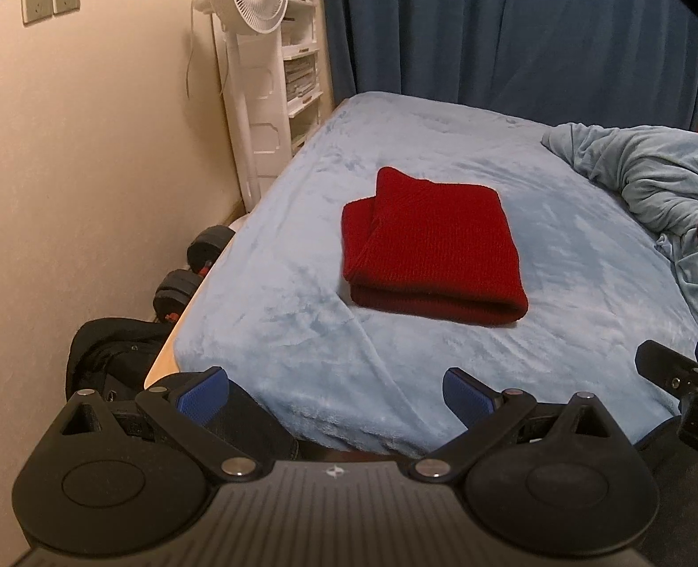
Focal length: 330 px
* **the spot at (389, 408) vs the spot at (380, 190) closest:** The spot at (389, 408)
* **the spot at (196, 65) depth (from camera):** 836 millimeters
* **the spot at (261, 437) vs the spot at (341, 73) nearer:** The spot at (261, 437)
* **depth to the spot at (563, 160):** 945 millimeters
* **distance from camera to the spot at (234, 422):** 310 millimeters
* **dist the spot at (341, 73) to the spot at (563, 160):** 1059 millimeters
